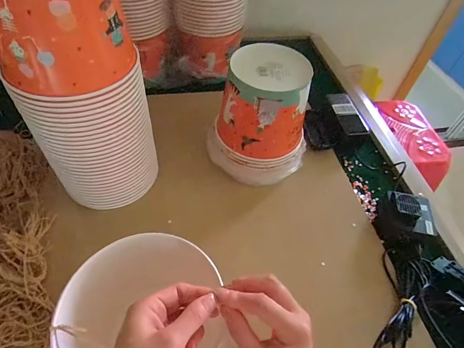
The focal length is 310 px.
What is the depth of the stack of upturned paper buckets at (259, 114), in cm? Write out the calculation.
Edge pixels: (259, 42), (259, 185)
True size ≈ 25.0 cm
Size in the image = 185 − 42 = 143 px
Depth = focal length × true size ÷ size in the image = 310 × 25.0 ÷ 143 = 54.2 cm
